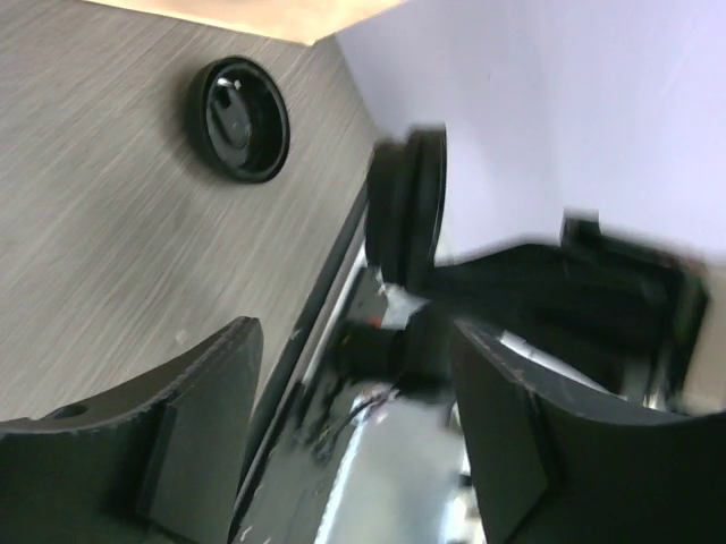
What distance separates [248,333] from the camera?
131 mm

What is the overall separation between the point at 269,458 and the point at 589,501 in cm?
35.6

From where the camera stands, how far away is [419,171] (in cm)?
20.3

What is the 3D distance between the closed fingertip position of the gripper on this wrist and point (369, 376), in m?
0.298

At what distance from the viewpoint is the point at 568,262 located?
0.198 metres

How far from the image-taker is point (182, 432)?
0.083 meters

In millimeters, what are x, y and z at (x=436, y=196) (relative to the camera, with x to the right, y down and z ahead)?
(33, -36, 205)

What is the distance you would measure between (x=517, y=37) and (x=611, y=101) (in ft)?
0.433

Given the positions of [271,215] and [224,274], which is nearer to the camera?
[224,274]

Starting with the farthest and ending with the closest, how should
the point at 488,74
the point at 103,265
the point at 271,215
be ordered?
1. the point at 488,74
2. the point at 271,215
3. the point at 103,265

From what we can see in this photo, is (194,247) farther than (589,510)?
Yes

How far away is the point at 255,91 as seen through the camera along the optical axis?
0.329m

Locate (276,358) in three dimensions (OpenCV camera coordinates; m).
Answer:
(-0.076, 0.073, 0.386)

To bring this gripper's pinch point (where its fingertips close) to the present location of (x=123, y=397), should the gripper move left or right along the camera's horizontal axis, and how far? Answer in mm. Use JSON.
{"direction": "left", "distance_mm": 41}

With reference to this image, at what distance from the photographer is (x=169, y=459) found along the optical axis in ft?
0.254

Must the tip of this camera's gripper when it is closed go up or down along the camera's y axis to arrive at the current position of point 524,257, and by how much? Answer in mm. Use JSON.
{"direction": "up", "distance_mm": 27}

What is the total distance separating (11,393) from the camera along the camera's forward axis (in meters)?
0.217

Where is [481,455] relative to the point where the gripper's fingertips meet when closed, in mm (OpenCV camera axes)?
(33, 27, -38)

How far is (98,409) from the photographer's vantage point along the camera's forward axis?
0.242ft

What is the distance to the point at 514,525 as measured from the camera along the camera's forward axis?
88mm

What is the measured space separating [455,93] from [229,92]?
1.058ft

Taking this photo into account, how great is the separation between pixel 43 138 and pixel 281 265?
0.199m

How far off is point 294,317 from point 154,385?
32.2cm

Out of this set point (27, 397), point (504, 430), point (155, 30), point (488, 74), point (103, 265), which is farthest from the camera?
point (488, 74)

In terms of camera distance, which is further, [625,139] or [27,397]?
[625,139]

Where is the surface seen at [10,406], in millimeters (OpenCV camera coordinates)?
(-173, 65, 216)

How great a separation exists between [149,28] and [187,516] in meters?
0.305
